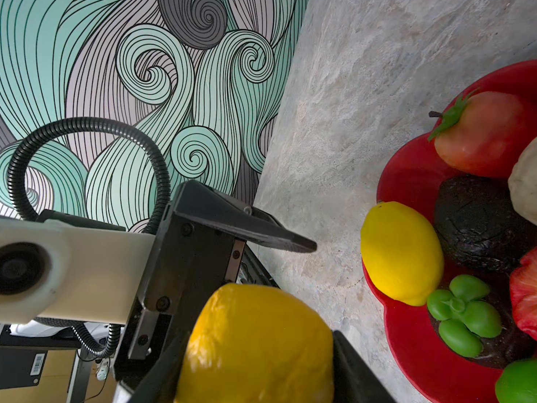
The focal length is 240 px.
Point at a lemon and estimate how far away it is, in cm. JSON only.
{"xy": [400, 253], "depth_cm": 21.0}
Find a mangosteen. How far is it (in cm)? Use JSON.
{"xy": [461, 313], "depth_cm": 17.4}
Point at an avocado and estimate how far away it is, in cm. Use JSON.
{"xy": [481, 222], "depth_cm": 18.0}
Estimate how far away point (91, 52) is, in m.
0.544
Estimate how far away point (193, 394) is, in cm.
6.8
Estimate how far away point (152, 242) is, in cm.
14.5
